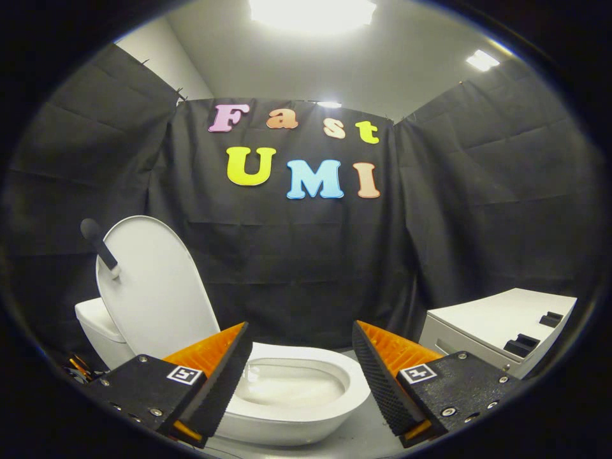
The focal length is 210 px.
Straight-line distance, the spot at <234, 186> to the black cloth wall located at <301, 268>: 675 mm.
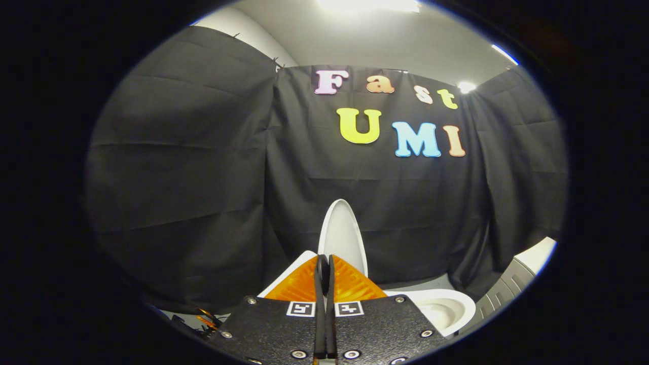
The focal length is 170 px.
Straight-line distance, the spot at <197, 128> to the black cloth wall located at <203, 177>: 255 mm.
